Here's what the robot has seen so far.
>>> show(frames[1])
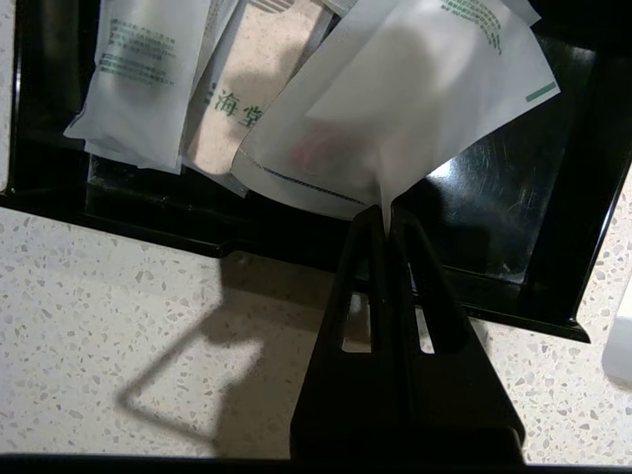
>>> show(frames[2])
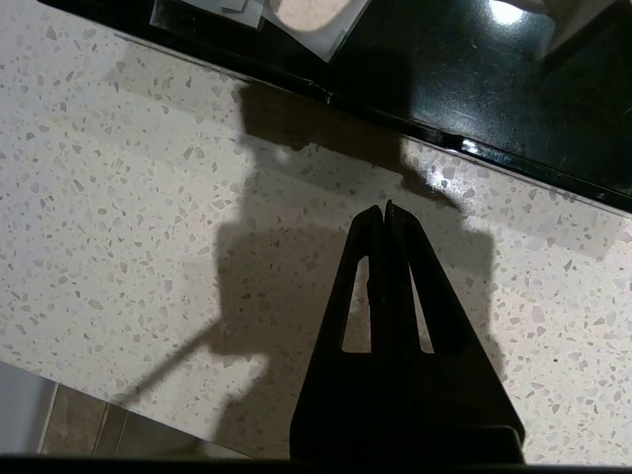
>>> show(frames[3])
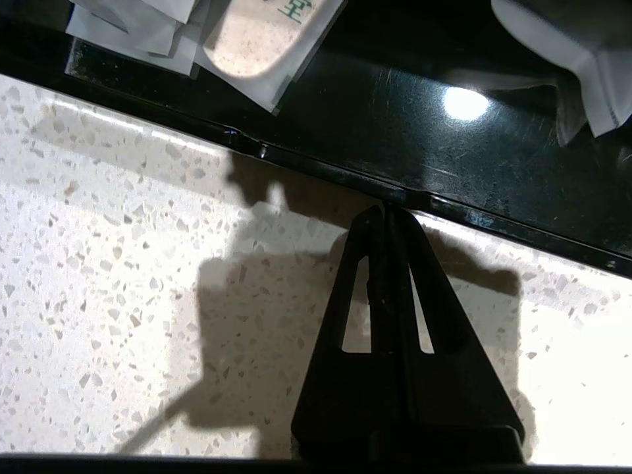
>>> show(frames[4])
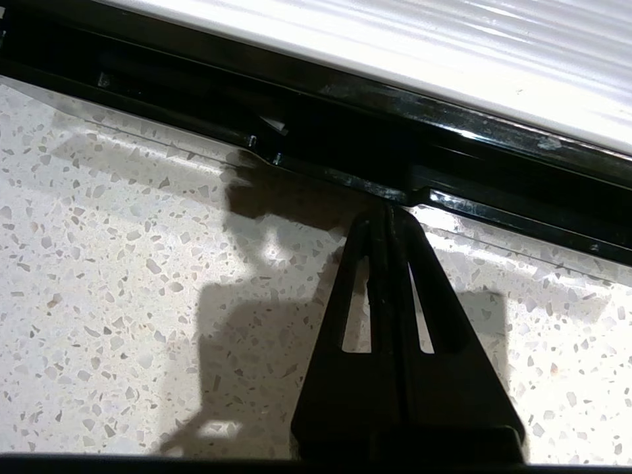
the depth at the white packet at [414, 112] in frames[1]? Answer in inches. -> approximately 5.1 in
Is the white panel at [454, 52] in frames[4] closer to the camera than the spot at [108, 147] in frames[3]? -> yes
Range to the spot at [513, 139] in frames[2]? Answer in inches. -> approximately 6.2 in
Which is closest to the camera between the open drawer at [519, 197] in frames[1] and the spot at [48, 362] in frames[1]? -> the open drawer at [519, 197] in frames[1]
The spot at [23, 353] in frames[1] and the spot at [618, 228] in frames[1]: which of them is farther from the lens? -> the spot at [23, 353] in frames[1]
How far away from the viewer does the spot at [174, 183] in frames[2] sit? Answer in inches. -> approximately 7.4 in
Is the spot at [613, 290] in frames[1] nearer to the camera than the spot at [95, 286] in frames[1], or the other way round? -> the spot at [613, 290] in frames[1]
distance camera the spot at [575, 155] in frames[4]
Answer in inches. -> approximately 3.6 in
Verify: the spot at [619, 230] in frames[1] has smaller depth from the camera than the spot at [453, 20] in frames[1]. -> no
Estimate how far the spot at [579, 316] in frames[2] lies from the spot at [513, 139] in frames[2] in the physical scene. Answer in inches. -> approximately 3.2 in
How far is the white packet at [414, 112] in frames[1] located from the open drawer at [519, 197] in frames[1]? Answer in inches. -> approximately 2.9 in
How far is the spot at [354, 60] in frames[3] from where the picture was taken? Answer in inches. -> approximately 5.6 in
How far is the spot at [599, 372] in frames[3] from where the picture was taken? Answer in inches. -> approximately 5.7 in
